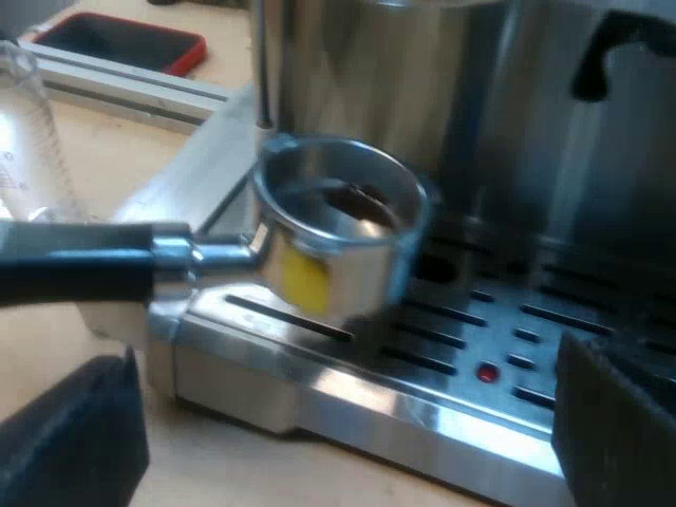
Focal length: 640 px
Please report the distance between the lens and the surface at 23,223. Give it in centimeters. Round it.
Its depth is about 21 cm.
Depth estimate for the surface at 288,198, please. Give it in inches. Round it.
Around 9 in.
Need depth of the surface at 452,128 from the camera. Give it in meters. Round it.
Roughly 0.32 m.
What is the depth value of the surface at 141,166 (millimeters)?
Estimated at 475 mm.
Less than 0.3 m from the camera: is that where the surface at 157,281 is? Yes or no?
Yes
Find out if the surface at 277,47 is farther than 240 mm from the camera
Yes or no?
Yes
